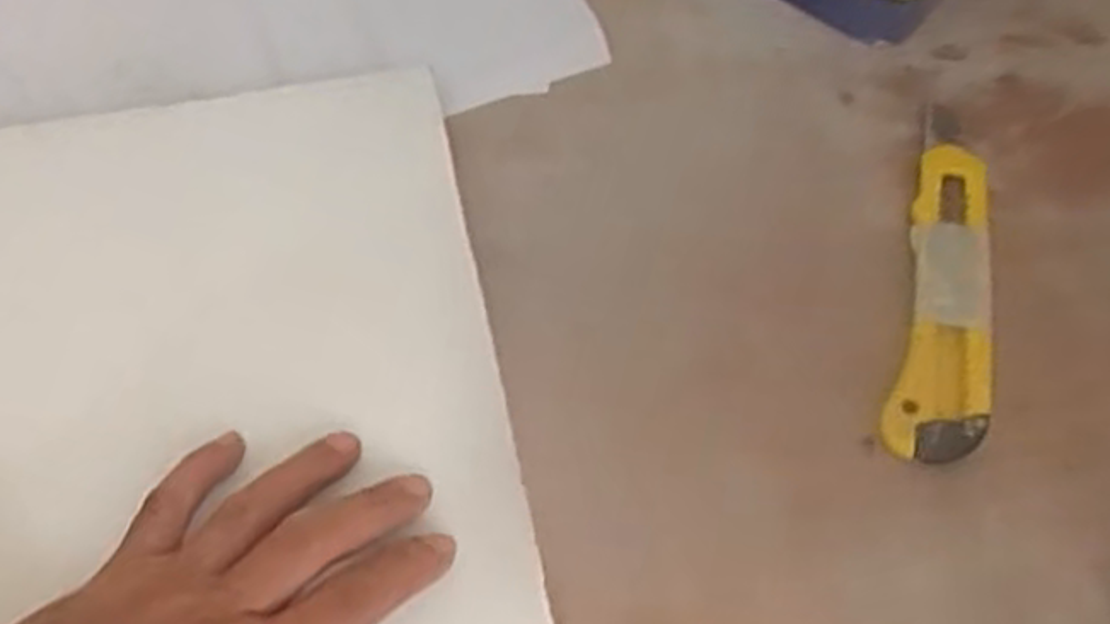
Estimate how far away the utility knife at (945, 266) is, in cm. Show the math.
Edge pixels: (945, 113), (894, 457)
Real size across the line of sight ≈ 14.0 cm
Apparent size = √((945 − 894)² + (457 − 113)²) = 348 px
Focal length ≈ 1170 px
Depth = focal length × real size / apparent size = 1170 × 14.0 / 348 = 47.1 cm
